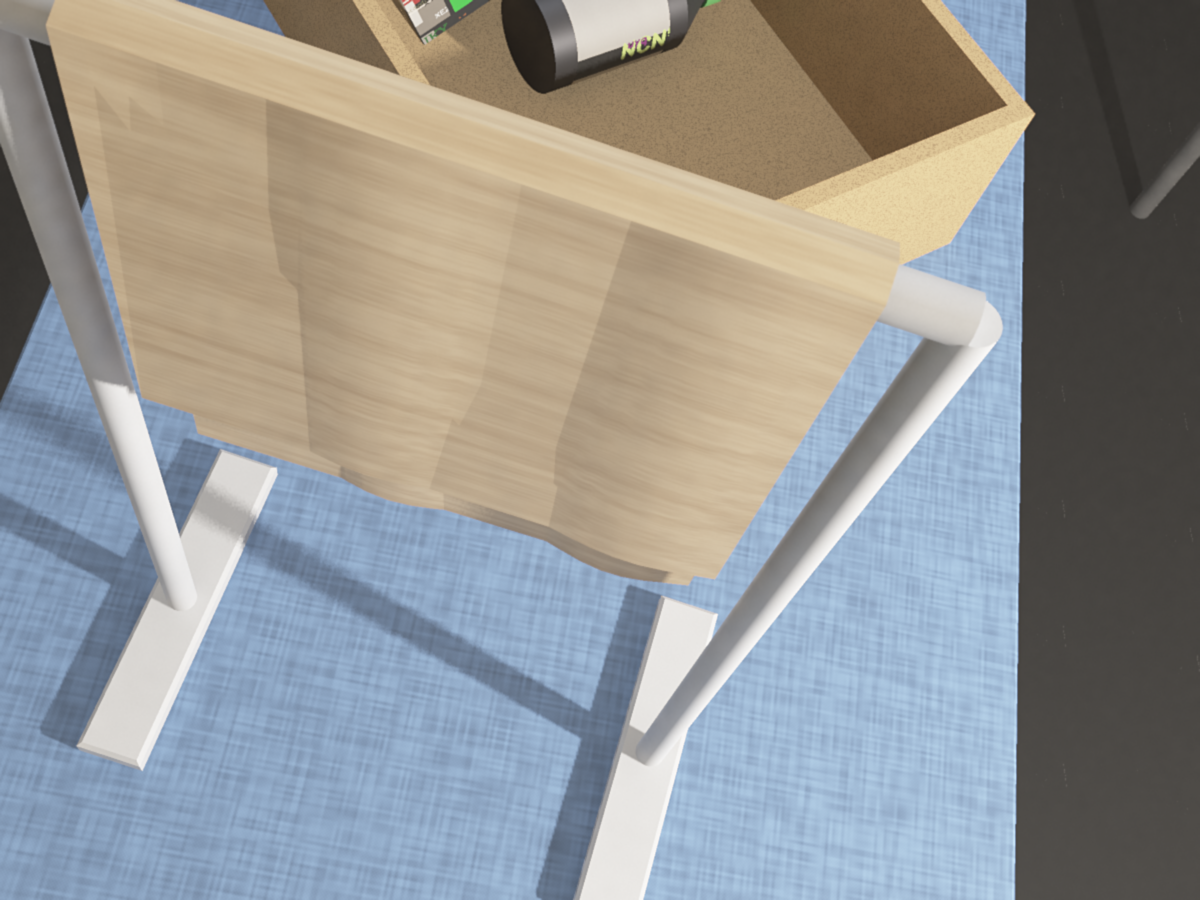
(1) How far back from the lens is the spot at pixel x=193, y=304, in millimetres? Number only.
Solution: 380
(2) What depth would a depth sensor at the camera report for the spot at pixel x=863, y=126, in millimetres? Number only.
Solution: 848
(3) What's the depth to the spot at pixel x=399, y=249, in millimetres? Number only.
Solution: 330
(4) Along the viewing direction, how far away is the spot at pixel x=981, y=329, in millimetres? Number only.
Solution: 308
